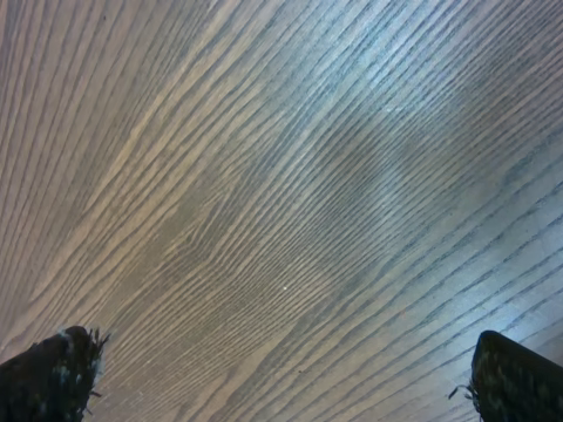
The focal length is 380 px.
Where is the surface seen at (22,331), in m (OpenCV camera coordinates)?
(-0.254, 0.118, 0.377)

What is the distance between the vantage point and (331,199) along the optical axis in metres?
0.214

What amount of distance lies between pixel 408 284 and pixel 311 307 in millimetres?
64

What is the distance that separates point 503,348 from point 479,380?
0.014 metres

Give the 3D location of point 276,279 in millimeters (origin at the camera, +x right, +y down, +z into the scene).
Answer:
(-3, 44, 246)

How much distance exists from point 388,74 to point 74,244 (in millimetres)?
267

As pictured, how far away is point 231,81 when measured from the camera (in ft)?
0.697

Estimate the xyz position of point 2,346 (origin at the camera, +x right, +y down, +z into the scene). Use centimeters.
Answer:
(-29.0, 14.1, 40.0)

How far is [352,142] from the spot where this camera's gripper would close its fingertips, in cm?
13.1

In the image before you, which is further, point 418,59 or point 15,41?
point 15,41

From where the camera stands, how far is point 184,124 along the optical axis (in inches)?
9.16

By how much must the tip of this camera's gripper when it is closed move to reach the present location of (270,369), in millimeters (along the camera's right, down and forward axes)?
(-10, 80, 180)

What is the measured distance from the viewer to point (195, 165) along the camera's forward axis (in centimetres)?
24.0

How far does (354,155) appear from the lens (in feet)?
0.660

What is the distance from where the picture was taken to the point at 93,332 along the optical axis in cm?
33.6

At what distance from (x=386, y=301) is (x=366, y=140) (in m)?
0.096

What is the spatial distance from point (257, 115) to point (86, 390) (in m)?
0.159

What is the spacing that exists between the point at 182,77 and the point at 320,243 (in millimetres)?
127

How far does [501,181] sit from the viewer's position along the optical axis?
0.179m

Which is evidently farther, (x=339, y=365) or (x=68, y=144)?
(x=68, y=144)

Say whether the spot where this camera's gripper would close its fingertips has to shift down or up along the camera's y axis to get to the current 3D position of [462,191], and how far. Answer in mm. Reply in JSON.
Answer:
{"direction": "up", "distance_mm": 44}

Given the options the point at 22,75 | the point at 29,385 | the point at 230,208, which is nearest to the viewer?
the point at 29,385

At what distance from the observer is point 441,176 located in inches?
7.42

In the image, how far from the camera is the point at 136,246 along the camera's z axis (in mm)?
282

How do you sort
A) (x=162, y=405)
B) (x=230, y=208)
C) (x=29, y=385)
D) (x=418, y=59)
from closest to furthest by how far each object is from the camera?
(x=29, y=385) < (x=418, y=59) < (x=230, y=208) < (x=162, y=405)

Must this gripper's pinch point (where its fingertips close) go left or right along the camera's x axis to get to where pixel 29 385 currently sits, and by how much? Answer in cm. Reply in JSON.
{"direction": "left", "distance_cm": 4.8}
